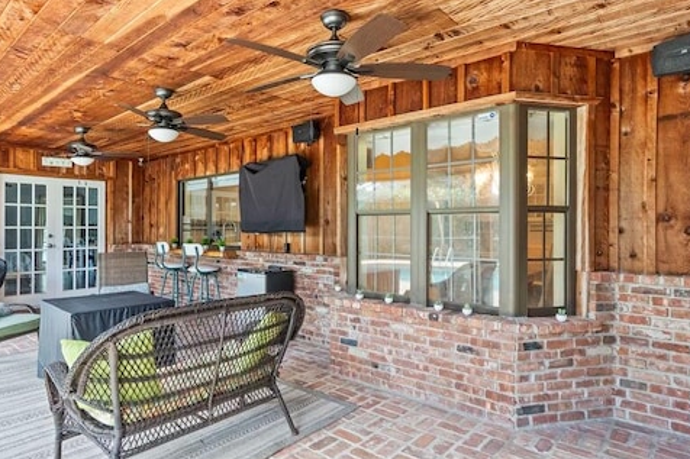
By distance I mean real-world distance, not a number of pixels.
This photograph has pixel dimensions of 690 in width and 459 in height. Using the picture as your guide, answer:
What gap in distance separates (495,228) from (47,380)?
306cm

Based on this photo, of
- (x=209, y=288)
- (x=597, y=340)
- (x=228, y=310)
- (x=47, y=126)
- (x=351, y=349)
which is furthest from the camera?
(x=209, y=288)

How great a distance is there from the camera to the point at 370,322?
3825 millimetres

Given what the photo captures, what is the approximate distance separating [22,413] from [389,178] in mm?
3339

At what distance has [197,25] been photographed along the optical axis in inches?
107

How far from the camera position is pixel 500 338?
3.19 meters

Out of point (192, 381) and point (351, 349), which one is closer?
point (192, 381)

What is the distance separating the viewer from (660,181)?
324 centimetres

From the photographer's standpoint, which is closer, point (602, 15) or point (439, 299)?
point (602, 15)

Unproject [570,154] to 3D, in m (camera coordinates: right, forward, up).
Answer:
(1.65, 3.38, 0.56)

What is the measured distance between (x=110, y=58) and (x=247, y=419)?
9.19 ft

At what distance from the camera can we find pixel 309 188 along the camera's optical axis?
5.47 metres

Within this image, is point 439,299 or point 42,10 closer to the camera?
point 42,10

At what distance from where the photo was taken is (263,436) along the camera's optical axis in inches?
111

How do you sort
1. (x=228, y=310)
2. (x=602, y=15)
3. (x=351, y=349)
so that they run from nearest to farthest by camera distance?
(x=228, y=310)
(x=602, y=15)
(x=351, y=349)

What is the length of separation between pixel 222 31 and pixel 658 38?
289cm

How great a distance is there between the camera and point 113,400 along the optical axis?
2000 mm

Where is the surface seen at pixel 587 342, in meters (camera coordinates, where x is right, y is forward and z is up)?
(1.73, 3.30, -0.81)

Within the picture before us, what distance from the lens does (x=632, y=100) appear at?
3.31 metres

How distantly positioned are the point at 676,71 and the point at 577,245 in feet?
4.24

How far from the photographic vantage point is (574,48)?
3.28 metres

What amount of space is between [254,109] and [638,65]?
3.37m

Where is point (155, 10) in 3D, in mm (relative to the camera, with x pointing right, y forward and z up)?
(-1104, 2516, 1273)
